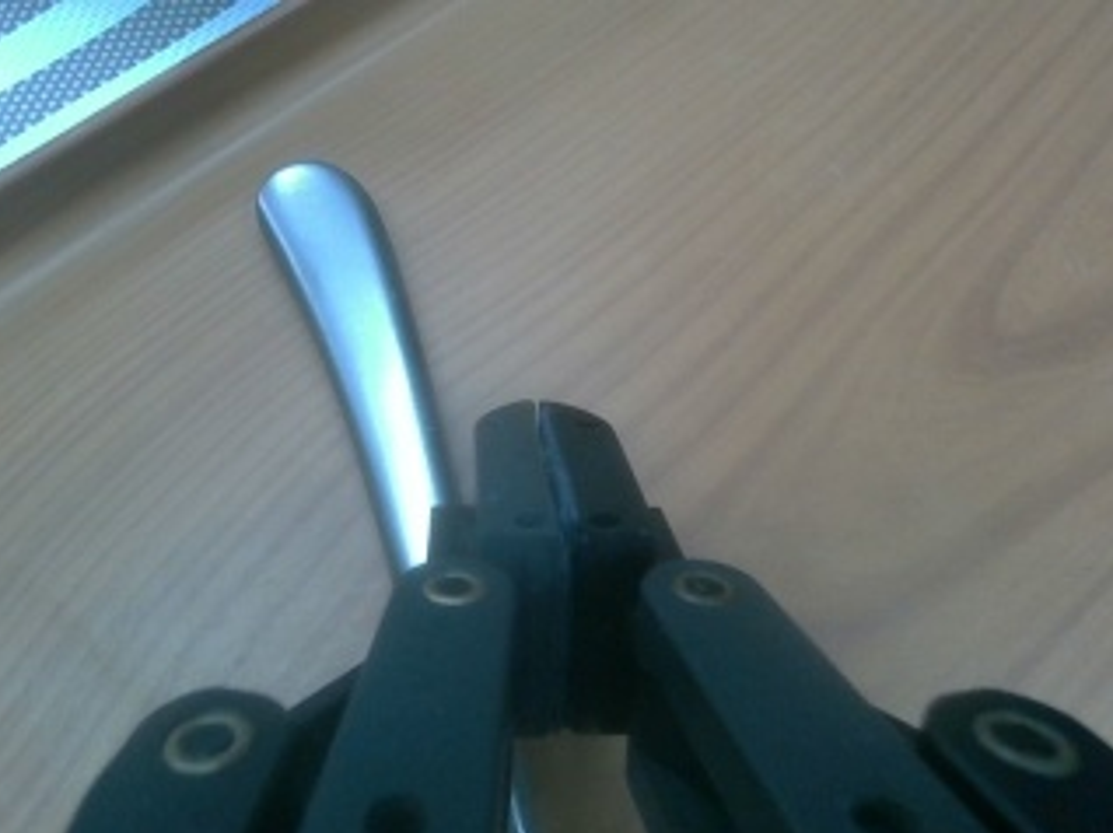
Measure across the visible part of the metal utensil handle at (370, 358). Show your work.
Physical size: about 1.4 cm
Edge pixels: (334, 373), (415, 342)
Apparent size = sqrt((415 - 334)^2 + (373 - 342)^2) = 87 px
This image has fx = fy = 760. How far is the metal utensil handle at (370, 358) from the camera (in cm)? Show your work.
Depth = focal length * physical size / apparent size = 760 * 1.4 / 87 = 12.2 cm
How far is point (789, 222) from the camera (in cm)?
13.3
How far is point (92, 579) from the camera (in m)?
0.108
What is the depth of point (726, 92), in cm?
14.2
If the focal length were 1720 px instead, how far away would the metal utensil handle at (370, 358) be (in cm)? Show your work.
Depth = focal length * physical size / apparent size = 1720 * 1.4 / 87 = 27.7 cm
